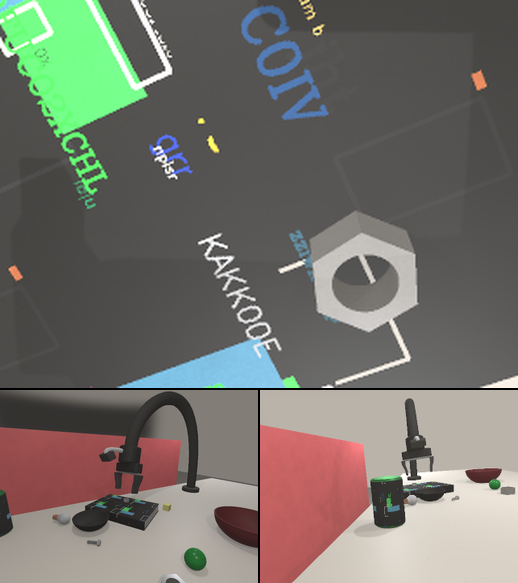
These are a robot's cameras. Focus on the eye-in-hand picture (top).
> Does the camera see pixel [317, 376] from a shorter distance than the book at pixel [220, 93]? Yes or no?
No
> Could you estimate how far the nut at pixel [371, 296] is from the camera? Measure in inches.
Approximately 6.9 in
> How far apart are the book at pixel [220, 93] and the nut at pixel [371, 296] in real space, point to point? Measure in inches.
Approximately 2.0 in
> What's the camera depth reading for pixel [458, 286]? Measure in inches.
Approximately 7.1 in
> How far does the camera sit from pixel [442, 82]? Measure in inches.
Approximately 6.4 in
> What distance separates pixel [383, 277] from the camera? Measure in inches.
Approximately 7.0 in
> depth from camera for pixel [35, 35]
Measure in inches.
Approximately 6.2 in
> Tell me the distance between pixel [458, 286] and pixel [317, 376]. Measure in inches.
Approximately 1.4 in
